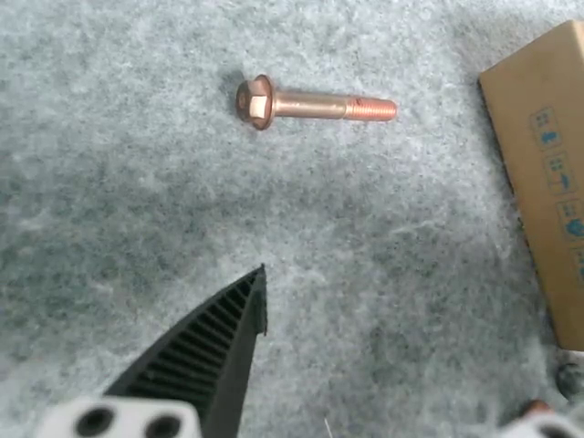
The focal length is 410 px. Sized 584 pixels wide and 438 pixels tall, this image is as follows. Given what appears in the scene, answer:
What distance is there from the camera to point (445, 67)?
0.222m

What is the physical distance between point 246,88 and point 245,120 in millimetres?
13

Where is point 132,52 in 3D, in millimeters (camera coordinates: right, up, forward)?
(-59, 61, 153)

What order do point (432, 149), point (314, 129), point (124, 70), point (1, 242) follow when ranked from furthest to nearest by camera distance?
point (432, 149)
point (314, 129)
point (124, 70)
point (1, 242)

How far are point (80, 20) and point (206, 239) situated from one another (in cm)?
9.0

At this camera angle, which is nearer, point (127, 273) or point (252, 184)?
point (127, 273)

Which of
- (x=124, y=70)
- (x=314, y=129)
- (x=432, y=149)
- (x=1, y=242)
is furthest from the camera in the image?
(x=432, y=149)

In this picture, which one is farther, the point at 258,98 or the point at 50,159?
the point at 258,98

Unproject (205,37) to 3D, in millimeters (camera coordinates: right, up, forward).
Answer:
(-35, 73, 167)

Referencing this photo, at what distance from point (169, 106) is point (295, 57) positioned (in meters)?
0.063

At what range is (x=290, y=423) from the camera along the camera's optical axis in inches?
5.82

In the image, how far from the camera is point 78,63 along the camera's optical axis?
14.4cm

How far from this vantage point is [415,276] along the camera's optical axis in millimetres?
184

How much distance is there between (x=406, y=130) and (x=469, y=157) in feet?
0.133

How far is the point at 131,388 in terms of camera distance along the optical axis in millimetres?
81

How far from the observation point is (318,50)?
18.9cm

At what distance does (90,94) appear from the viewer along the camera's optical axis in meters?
0.144

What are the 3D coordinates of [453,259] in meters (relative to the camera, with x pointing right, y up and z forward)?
(0.076, -0.019, 0.195)

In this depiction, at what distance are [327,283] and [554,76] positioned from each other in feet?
0.474

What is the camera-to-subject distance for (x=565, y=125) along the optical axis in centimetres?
19.1

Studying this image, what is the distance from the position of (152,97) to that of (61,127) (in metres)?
0.033

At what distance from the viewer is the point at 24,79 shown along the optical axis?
0.136 m
